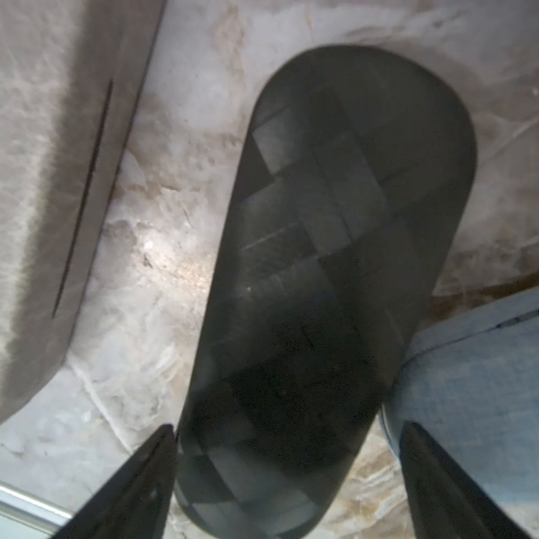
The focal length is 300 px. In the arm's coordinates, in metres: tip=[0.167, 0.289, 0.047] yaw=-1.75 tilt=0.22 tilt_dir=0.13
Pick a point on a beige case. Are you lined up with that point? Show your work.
Beige case: pixel (2, 86)
Spot straight below the gripper: (292, 441)
Error right in the picture ≈ -0.068 m
Error up in the picture ≈ 0.092 m
Picture right, in the arm's axes = (cos(yaw), sin(yaw)) = (cos(-1.75), sin(-1.75)) = (-0.178, -0.984)
Picture up, in the arm's axes = (-sin(yaw), cos(yaw)) = (0.984, -0.178)
Move = error right · picture right + error up · picture up = -0.068 · (-0.178, -0.984) + 0.092 · (0.984, -0.178) = (0.103, 0.051) m
Goal = tip + move = (0.167, 0.289) + (0.103, 0.051) = (0.270, 0.340) m
Distance to move = √(0.103² + 0.051²) = 0.115 m
Lined up (within 0.02 m)? 0.115 ≥ 0.02, so no
